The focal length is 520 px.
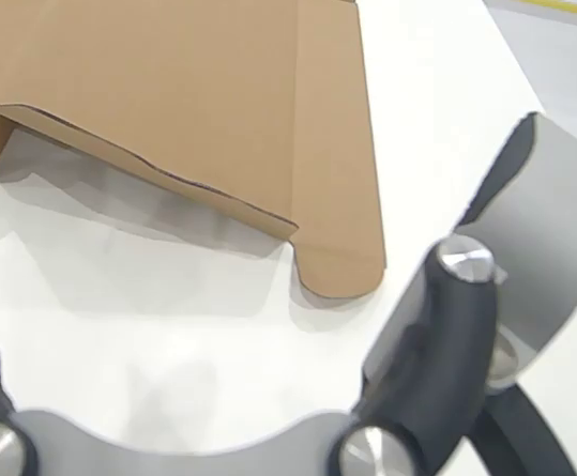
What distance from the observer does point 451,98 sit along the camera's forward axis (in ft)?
1.57

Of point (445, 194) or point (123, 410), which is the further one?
point (445, 194)

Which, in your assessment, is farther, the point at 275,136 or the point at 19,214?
the point at 275,136

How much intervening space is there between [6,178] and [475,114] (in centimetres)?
39.1

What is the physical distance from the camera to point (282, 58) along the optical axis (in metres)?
0.41

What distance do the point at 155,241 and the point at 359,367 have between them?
0.14 m

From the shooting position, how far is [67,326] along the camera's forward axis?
274 mm

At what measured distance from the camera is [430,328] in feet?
0.27

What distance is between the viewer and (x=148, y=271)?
1.002 ft

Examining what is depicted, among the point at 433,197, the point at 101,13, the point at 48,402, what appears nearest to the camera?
the point at 48,402

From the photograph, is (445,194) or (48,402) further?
(445,194)

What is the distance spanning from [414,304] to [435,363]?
13 millimetres

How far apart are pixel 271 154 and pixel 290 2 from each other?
0.22m

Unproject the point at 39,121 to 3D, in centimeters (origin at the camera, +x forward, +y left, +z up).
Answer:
(25.3, 13.2, 6.0)

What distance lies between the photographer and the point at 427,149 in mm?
431

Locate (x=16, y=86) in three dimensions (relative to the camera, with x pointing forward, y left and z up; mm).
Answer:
(262, 153, 83)

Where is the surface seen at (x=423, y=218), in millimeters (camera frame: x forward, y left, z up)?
(390, -95, 15)

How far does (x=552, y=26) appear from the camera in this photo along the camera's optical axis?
7.637 ft

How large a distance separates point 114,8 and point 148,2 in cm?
3.4

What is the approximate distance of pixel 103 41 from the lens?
309 millimetres

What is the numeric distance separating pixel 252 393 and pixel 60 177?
174 millimetres

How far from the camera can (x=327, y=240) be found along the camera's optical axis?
1.143 feet

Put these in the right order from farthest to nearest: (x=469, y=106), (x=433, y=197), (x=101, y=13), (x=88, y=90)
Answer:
(x=469, y=106) → (x=433, y=197) → (x=101, y=13) → (x=88, y=90)
